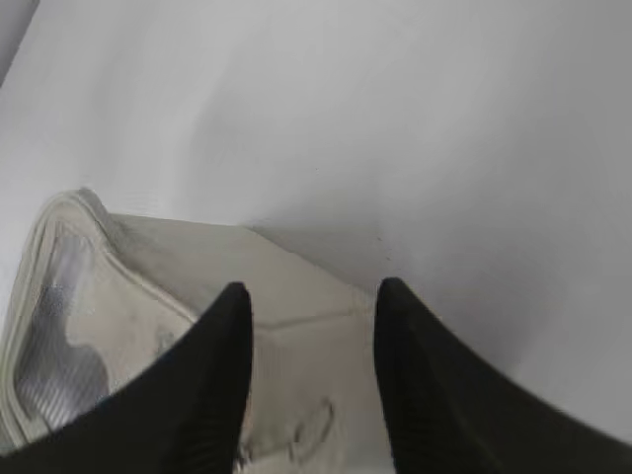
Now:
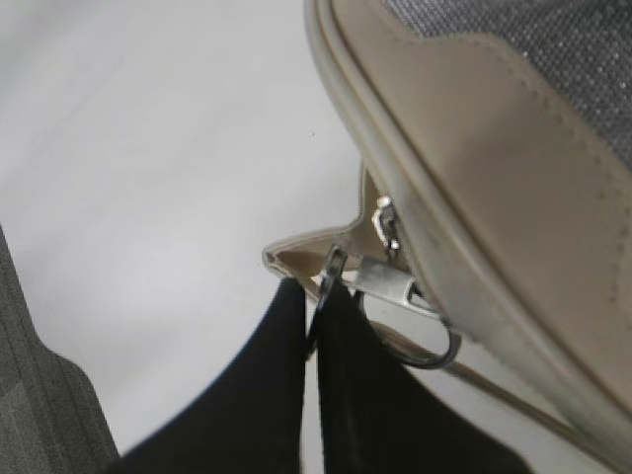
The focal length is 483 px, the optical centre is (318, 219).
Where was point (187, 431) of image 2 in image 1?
on the gripper
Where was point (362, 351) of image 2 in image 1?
on the gripper
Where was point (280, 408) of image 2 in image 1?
on the gripper
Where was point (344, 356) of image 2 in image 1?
on the gripper
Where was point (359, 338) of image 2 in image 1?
on the gripper
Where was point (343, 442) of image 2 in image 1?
on the gripper
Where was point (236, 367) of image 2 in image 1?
on the gripper
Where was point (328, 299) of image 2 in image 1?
on the gripper
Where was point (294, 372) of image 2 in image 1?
on the gripper
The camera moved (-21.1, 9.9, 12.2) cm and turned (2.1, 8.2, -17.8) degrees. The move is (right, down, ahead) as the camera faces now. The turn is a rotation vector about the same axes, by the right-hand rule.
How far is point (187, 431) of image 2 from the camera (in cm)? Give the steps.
In image 1: it moves with the camera, so can't triangulate
Depth by eye: about 6.3 cm
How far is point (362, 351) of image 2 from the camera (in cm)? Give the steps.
In image 1: it moves with the camera, so can't triangulate
Depth by eye: about 8.5 cm
